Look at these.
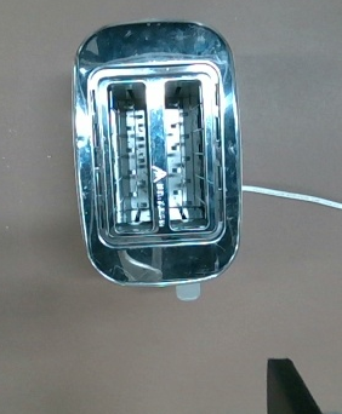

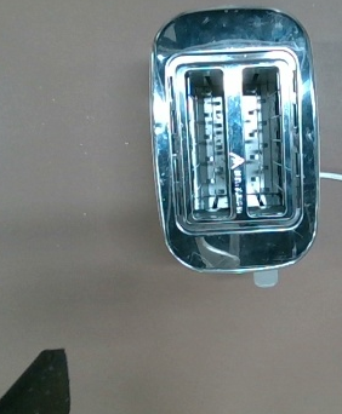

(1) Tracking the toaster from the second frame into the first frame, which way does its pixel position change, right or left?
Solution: Left.
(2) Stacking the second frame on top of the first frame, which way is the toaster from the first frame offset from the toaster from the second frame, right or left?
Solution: Left.
